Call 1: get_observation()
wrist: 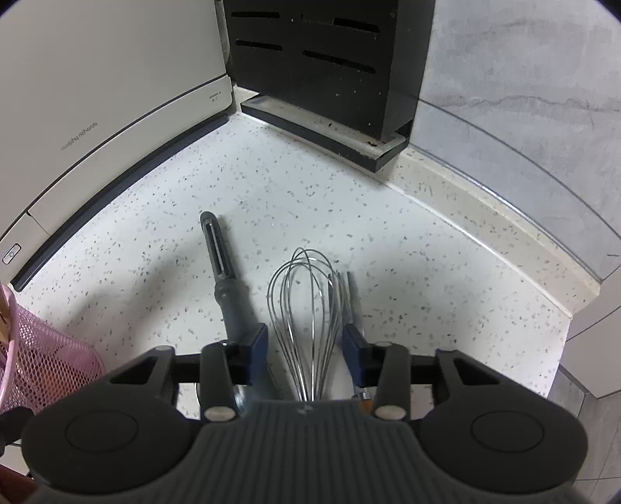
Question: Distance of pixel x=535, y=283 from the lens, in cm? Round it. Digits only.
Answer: 19

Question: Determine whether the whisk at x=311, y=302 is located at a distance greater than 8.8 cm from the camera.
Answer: Yes

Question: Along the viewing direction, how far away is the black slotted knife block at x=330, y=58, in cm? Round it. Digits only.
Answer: 16

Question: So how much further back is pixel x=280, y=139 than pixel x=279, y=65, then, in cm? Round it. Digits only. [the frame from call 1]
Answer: 11

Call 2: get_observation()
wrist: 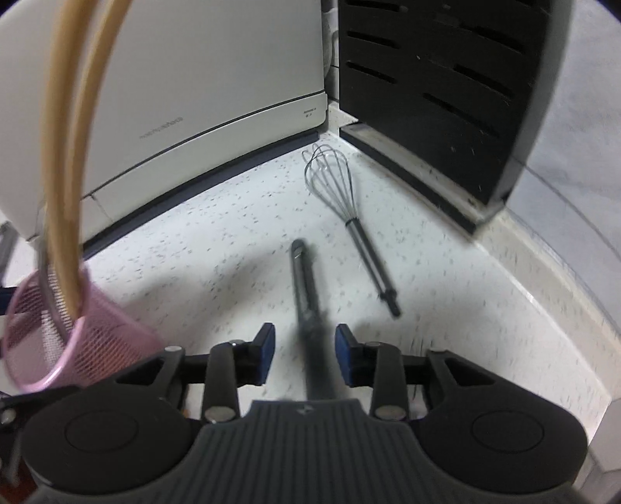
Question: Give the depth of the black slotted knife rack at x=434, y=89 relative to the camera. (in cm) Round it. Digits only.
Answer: 15

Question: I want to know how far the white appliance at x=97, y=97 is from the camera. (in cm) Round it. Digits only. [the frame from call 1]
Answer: 19

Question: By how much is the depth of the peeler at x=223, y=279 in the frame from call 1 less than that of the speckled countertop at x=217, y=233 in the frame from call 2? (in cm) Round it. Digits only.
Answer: 6

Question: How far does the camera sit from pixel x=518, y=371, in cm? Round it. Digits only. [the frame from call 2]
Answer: 16

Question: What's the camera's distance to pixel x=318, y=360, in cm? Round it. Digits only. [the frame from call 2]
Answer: 19

